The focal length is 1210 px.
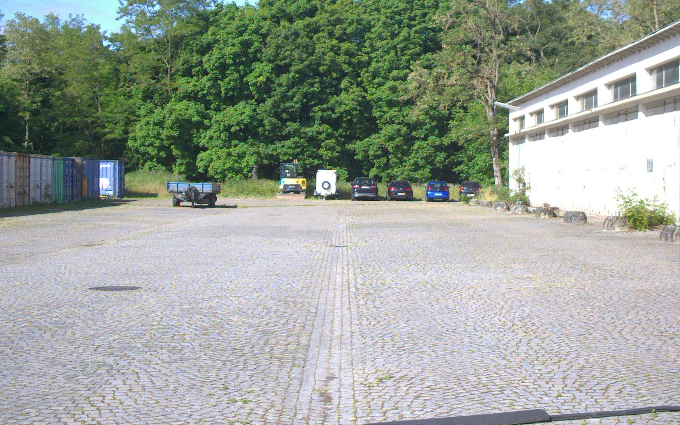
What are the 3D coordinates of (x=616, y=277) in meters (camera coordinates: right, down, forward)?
(4.03, 0.99, 17.59)

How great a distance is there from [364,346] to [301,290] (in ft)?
17.8

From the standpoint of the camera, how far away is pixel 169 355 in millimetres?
10389

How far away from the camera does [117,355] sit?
10.4 meters

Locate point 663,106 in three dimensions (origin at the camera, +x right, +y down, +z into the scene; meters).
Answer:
(10.04, -3.11, 37.46)

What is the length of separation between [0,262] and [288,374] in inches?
549

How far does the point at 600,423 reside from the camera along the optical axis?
754 centimetres

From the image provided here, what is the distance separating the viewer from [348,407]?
8.55 m

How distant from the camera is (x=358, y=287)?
685 inches

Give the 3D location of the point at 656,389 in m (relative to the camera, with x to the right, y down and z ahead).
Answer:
(2.29, 1.29, 8.71)

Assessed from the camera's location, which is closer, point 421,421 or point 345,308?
point 421,421

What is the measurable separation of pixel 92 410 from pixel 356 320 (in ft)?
18.9

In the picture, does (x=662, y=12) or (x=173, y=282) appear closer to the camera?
(x=173, y=282)

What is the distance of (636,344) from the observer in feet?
35.5

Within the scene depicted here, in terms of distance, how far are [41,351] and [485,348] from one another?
392cm

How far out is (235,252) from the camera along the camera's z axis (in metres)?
25.1

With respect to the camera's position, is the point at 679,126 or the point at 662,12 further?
the point at 662,12

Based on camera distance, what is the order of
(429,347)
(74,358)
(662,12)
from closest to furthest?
(74,358)
(429,347)
(662,12)

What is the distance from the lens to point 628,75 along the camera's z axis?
41786 mm

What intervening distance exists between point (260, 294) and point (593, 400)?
8.27m

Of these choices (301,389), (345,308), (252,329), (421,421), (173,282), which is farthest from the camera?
(173,282)

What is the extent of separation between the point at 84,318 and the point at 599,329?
5442mm

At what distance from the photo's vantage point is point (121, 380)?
9006mm
